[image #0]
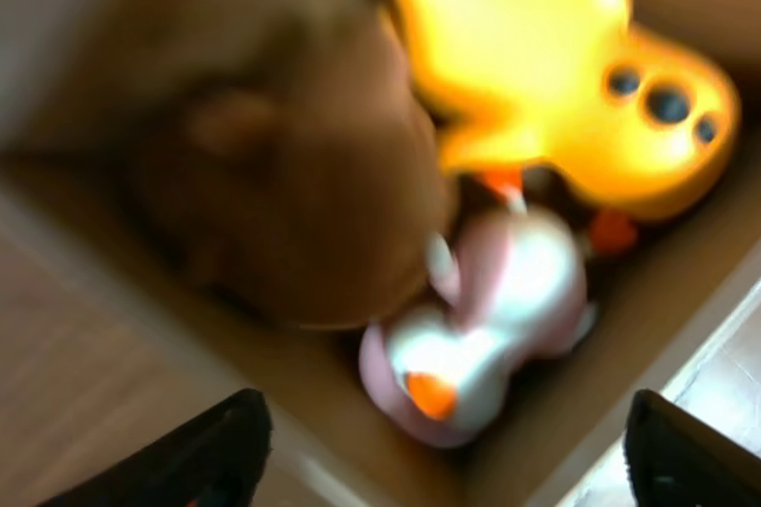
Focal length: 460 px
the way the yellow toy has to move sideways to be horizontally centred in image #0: left.
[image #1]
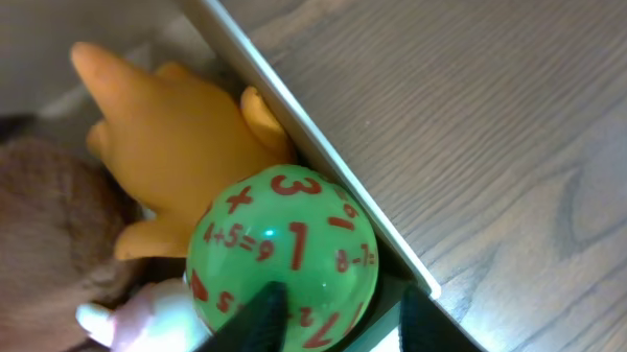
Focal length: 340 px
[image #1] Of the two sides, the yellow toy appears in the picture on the left.
